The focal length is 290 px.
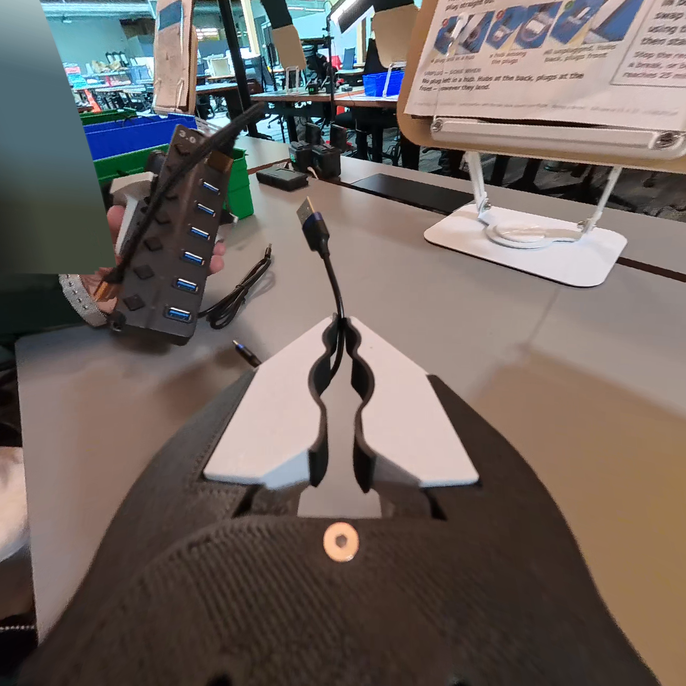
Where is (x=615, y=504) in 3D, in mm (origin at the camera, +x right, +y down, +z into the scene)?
(163, 97, 173)

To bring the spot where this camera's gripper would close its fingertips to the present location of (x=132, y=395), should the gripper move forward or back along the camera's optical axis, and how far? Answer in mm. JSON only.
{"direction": "forward", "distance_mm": 104}

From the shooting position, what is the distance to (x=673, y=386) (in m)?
0.23

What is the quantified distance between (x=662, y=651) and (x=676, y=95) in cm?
34.5

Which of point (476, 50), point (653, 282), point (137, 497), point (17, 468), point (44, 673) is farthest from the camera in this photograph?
point (653, 282)

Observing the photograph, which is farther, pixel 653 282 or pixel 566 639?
pixel 653 282

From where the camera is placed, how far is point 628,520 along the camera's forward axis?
166 mm

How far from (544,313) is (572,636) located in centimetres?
31.9

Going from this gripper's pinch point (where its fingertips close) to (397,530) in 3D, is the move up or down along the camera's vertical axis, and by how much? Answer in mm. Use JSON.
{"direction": "down", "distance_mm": 48}

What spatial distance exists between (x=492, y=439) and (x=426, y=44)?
16.61 inches

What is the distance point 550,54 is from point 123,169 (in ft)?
2.11

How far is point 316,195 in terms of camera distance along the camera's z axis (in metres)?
0.60

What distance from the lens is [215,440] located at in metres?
0.07

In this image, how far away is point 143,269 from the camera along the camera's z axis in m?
0.18

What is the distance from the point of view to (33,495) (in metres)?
0.20

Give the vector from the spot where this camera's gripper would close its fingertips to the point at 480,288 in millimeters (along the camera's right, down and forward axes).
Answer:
(160, -48, 182)

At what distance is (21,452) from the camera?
10.24 inches

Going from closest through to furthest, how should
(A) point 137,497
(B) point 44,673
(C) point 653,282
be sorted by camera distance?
(B) point 44,673, (A) point 137,497, (C) point 653,282

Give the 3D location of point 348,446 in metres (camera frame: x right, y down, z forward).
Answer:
(0.004, 0.076, 0.210)

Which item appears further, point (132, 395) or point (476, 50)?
point (476, 50)

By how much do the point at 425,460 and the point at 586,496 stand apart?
18.3 cm

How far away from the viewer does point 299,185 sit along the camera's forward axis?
0.63 m

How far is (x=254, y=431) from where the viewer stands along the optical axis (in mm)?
75

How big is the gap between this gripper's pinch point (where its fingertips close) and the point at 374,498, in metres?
0.12

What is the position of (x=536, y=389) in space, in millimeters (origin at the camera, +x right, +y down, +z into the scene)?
(157, 38, 234)

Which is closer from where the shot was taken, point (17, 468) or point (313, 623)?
point (313, 623)

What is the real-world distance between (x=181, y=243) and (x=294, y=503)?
0.19 meters
